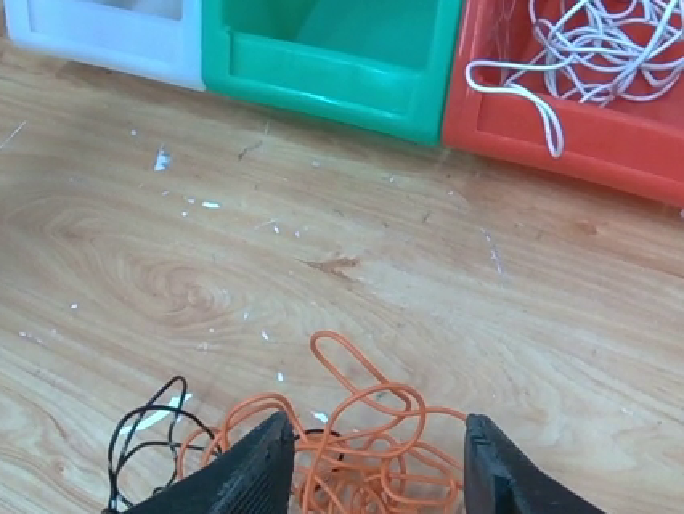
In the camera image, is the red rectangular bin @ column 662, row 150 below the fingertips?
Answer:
No.
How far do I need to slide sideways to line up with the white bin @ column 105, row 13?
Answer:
0.143 m left.
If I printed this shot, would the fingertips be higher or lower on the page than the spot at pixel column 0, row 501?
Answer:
Higher.
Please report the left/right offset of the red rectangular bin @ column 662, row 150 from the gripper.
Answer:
0.104 m right.
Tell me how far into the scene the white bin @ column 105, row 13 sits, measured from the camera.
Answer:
0.336 m.
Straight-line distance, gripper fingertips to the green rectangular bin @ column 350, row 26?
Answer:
0.293 m.
